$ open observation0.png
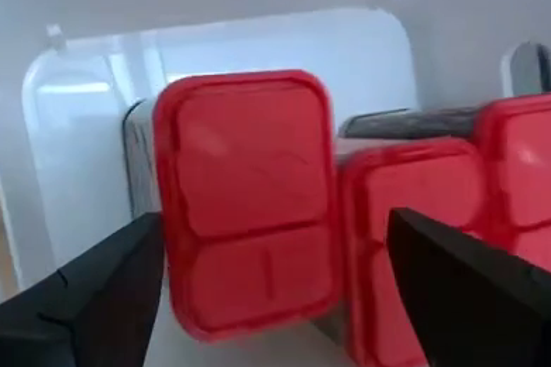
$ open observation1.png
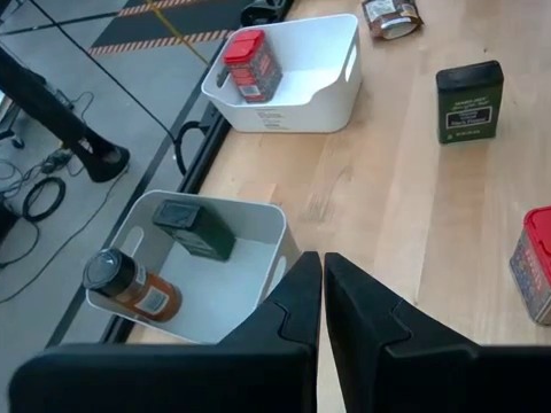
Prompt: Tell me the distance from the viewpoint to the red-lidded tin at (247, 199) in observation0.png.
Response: roughly 108 mm

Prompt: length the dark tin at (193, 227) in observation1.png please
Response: roughly 92 mm

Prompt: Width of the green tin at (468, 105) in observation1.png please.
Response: roughly 59 mm

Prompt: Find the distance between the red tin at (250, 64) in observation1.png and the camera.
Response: roughly 502 mm

